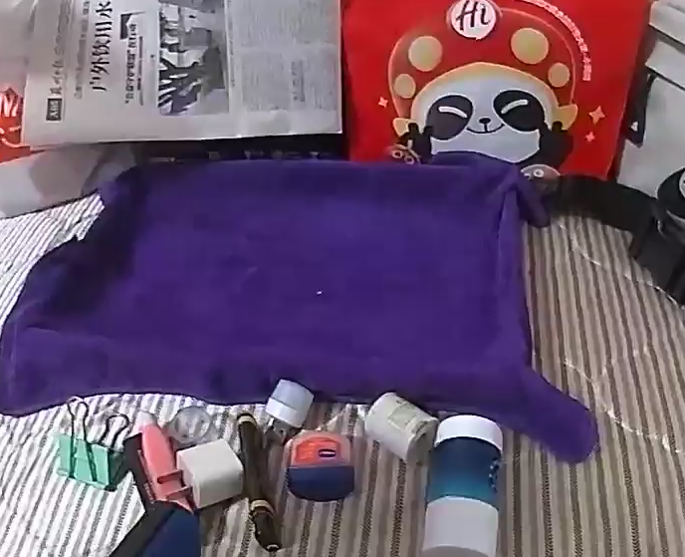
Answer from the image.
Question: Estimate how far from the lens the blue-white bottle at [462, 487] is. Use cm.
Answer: I'd say 27.8 cm.

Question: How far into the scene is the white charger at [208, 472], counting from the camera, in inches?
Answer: Estimated at 12.1 in.

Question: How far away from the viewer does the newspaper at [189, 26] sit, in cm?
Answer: 46.7 cm from the camera.

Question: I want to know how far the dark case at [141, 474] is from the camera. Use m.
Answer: About 0.328 m.

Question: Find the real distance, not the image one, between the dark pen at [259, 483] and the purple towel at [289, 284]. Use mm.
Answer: Estimated: 166 mm.

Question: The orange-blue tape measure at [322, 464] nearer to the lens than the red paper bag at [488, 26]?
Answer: yep

